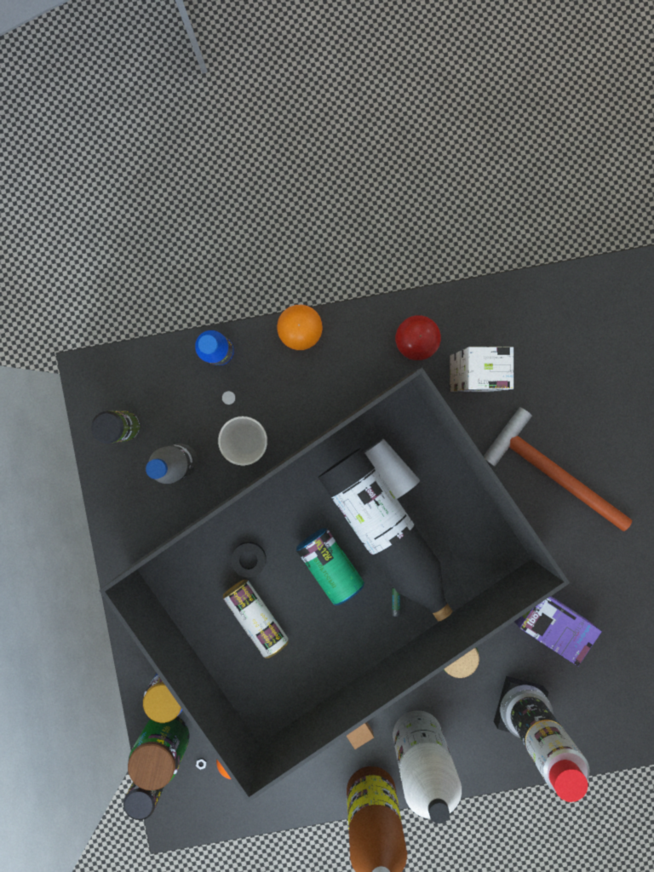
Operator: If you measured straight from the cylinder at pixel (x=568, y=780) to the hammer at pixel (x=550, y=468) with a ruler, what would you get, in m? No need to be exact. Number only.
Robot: 0.5
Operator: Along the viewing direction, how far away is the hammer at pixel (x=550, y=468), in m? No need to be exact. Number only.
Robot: 1.6
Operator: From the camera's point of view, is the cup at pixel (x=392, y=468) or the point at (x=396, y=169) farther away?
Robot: point at (x=396, y=169)
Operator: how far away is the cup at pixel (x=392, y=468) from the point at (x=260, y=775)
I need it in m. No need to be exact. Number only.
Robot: 0.5
